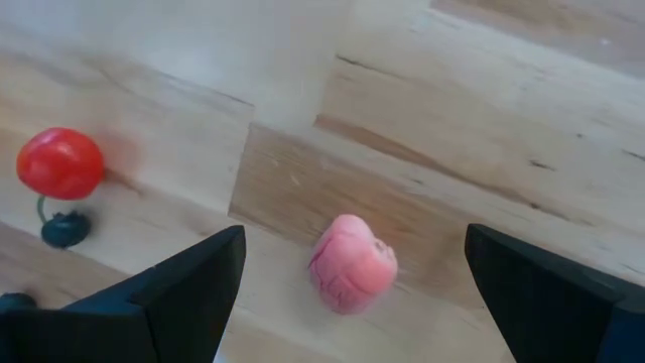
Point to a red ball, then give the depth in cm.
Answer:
[60, 162], 11.1 cm

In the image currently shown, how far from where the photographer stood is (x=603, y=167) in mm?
101

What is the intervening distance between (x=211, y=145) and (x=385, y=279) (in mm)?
76

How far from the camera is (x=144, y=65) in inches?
4.51

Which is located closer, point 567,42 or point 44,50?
point 567,42

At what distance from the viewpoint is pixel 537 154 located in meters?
0.10

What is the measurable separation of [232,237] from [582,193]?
11.1 centimetres

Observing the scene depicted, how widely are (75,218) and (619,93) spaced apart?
0.20 metres

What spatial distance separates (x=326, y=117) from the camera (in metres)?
0.11

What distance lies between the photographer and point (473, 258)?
0.333 feet

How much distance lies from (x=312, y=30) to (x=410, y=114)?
0.135 feet

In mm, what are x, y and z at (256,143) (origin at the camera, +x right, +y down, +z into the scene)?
(-24, -14, 116)

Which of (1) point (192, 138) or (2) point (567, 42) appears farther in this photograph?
(1) point (192, 138)

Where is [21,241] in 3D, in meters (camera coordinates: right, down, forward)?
(-0.132, 0.026, 0.141)

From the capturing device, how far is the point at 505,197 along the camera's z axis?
108mm

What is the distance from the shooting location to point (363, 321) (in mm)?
127

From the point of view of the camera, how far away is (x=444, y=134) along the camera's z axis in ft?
0.35

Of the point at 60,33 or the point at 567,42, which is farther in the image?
the point at 60,33
